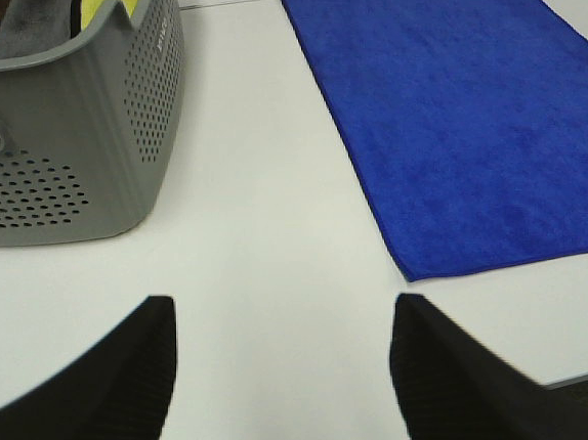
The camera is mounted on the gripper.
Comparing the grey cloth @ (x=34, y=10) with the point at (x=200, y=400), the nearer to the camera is the point at (x=200, y=400).
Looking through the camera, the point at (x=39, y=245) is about 443 millimetres away.
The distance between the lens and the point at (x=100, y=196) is 396 millimetres.
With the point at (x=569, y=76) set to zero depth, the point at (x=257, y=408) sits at -209 millimetres.
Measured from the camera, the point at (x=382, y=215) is 455 millimetres away.
